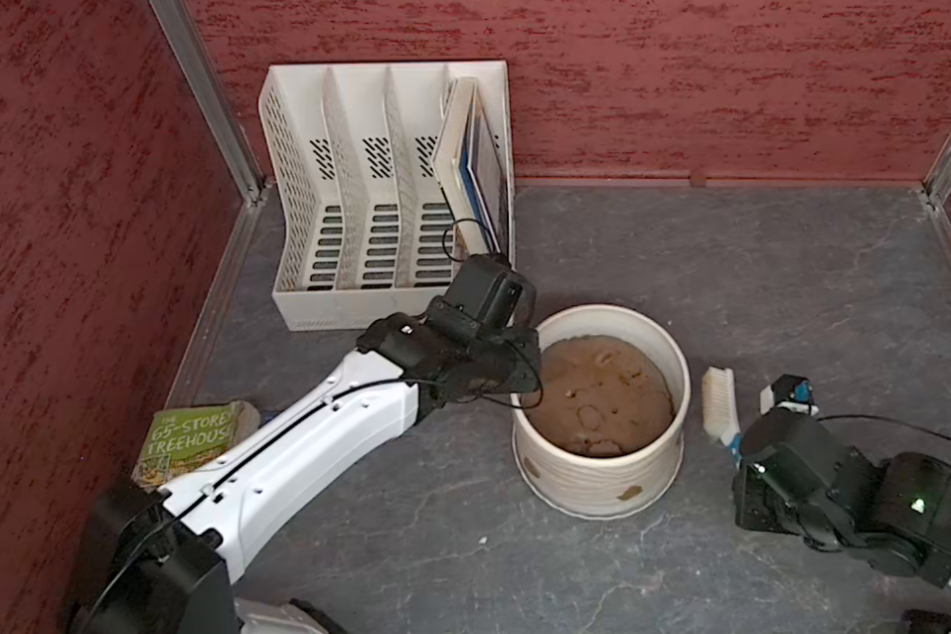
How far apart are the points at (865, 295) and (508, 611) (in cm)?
68.7
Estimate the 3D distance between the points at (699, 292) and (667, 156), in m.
0.27
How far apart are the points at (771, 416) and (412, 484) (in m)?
0.49
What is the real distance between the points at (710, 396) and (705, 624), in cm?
25.0
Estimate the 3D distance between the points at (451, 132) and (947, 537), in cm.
71.1
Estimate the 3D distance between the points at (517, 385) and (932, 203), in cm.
90.5
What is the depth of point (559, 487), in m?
0.81
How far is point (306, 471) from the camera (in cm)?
48.4
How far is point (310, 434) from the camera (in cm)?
49.6
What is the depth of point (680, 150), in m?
1.22
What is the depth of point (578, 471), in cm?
75.2
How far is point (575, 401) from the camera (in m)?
0.85
